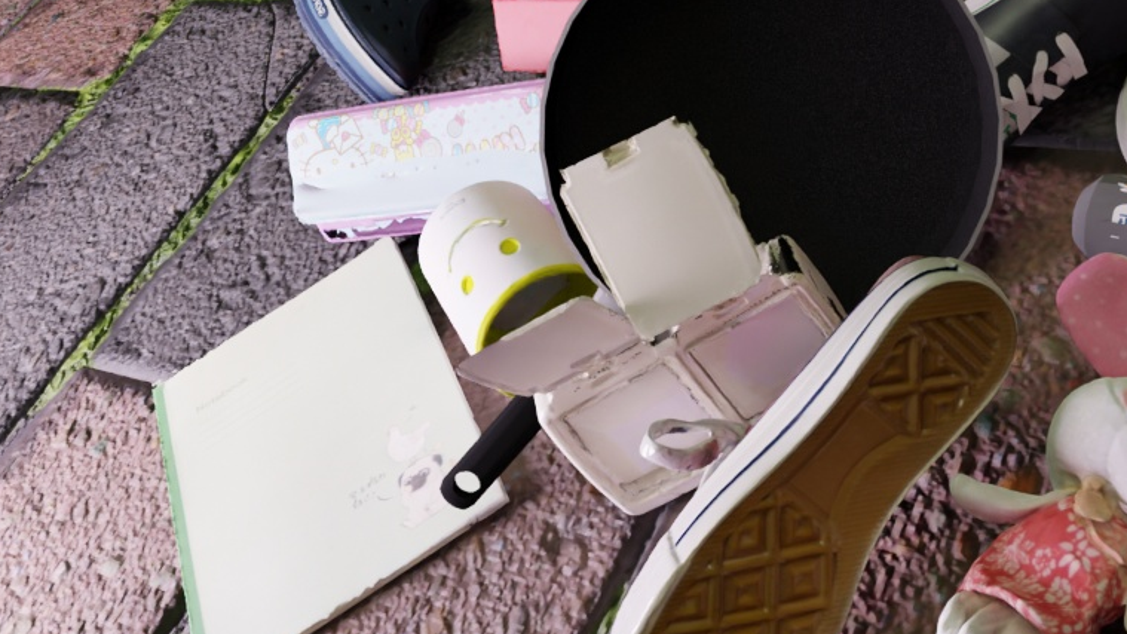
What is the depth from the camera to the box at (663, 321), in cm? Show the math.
Edge pixels: (726, 183), (445, 499)
Physical span parallel to the image plane ≈ 18.5 cm
Apparent span = √((726 - 445)² + (499 - 183)²) = 423 px
Focal length ≈ 1360 px
Depth = focal length · physical span / apparent span = 1360 · 18.5 / 423 = 59.5 cm
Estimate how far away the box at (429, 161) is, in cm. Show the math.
Edge pixels: (291, 182), (539, 148)
Physical span parallel to the image plane ≈ 15.8 cm
Apparent span = √((539 - 291)² + (182 - 148)²) = 250 px
Depth = focal length · physical span / apparent span = 1360 · 15.8 / 250 = 86.0 cm
